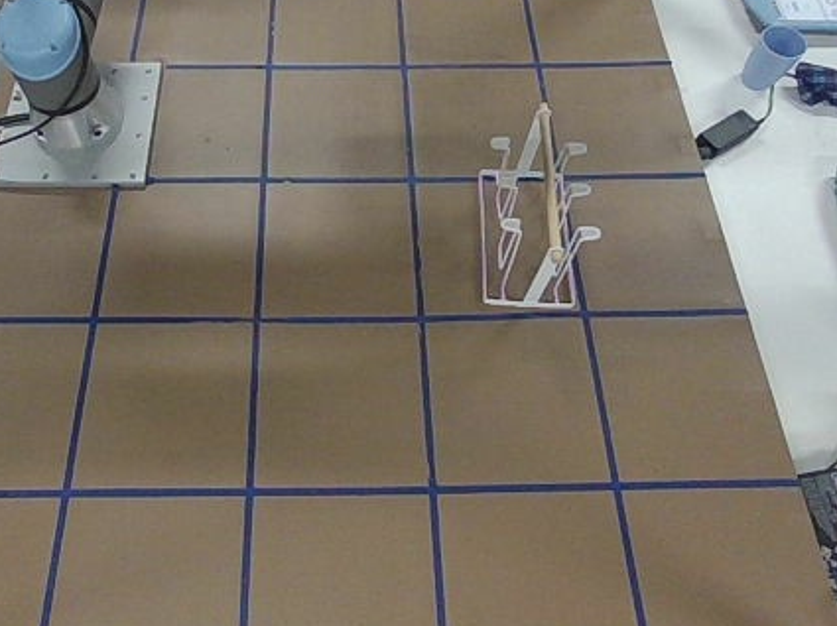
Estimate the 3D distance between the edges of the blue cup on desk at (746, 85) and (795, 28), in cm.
13.0
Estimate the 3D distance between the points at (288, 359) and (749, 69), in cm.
99.6
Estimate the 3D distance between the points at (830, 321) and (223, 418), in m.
0.94
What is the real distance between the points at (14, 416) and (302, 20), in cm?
82.4
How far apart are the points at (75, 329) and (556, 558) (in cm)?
71.8
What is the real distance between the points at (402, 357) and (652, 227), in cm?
44.9
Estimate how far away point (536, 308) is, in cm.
106.4
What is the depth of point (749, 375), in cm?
101.4
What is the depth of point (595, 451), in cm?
96.7
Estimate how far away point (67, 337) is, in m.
1.05
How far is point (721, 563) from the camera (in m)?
0.90
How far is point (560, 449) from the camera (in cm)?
96.7
